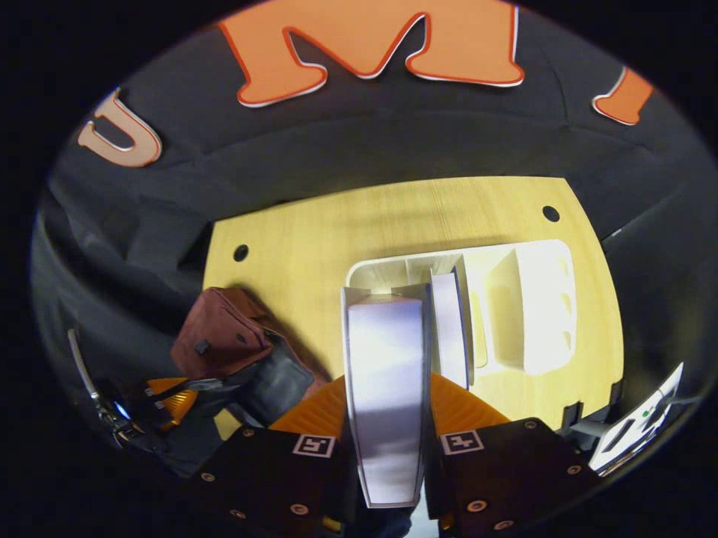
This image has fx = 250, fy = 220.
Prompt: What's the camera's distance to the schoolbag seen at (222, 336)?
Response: 416 mm

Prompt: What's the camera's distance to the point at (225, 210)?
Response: 564 mm

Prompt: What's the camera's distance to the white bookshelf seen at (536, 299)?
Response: 276 mm

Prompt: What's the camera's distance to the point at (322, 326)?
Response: 491 mm

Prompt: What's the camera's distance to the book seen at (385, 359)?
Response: 95 mm

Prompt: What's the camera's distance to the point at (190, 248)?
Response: 596 mm

